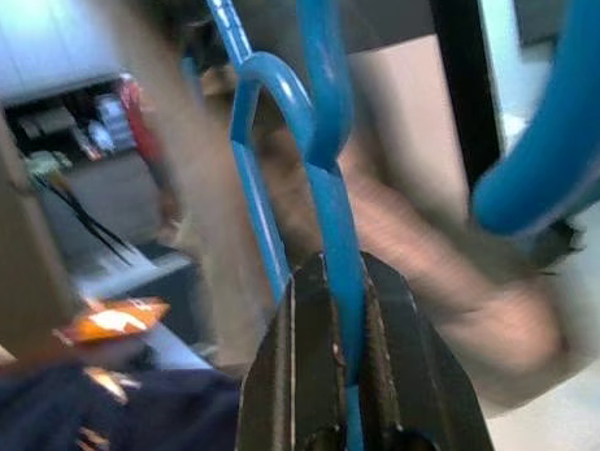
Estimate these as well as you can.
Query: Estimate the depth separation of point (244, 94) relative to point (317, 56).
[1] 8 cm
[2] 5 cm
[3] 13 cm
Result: 2
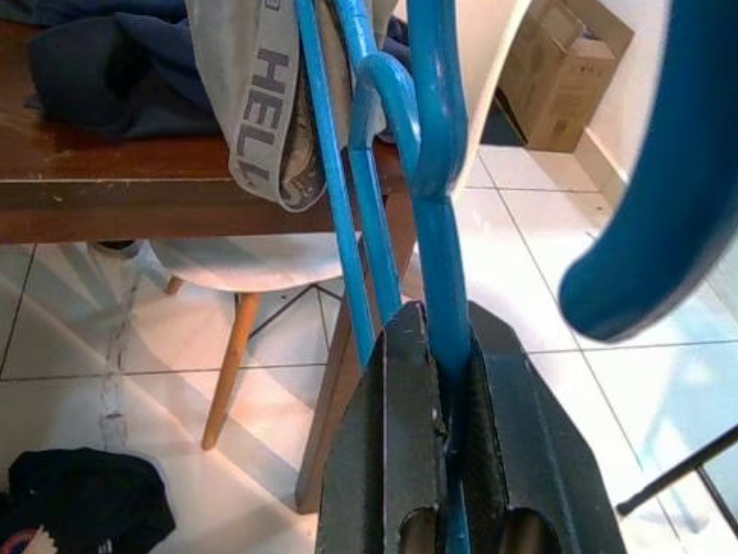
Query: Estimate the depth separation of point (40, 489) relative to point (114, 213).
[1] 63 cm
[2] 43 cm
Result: 2
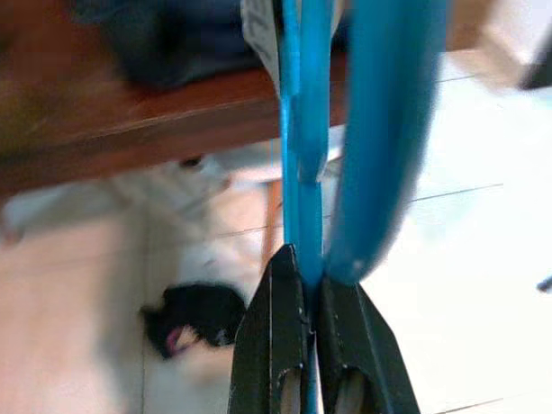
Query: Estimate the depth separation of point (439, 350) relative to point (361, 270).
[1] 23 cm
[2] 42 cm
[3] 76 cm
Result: 3
